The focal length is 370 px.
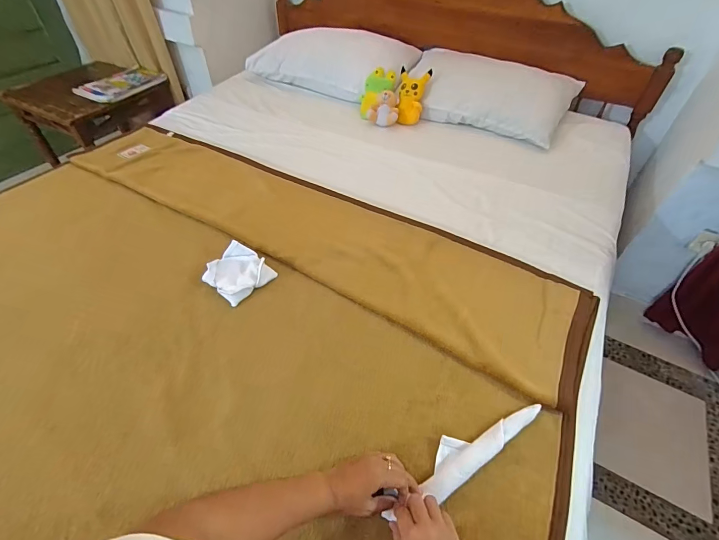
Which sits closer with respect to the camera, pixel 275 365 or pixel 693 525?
pixel 275 365

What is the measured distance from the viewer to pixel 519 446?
0.608 meters

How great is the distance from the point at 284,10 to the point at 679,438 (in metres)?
2.351

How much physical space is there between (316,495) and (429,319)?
0.388 meters

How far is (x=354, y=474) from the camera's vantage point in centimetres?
52.8

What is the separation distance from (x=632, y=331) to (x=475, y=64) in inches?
46.79

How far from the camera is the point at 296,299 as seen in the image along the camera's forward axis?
801mm

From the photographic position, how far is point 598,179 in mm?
1052

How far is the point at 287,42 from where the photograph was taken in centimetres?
149.9

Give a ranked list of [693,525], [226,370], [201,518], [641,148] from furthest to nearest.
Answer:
1. [641,148]
2. [693,525]
3. [226,370]
4. [201,518]

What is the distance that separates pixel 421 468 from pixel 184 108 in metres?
1.541

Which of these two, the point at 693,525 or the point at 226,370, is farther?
the point at 693,525

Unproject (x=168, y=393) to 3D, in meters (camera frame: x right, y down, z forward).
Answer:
(-0.338, 0.219, 0.646)

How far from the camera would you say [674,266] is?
4.181ft

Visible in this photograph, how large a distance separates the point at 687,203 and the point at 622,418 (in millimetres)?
722

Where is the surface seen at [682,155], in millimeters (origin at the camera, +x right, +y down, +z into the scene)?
(1082, -383, 1226)

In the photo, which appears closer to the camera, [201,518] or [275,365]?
[201,518]

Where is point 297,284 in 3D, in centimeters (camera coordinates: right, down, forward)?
(-14.1, 3.3, 82.8)

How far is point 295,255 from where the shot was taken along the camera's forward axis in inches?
34.68

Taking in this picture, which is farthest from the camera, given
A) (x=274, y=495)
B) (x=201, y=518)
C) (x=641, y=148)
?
(x=641, y=148)

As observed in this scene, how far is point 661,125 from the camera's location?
145.7 cm

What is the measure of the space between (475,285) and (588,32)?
121.9cm

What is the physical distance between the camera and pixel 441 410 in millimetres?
635
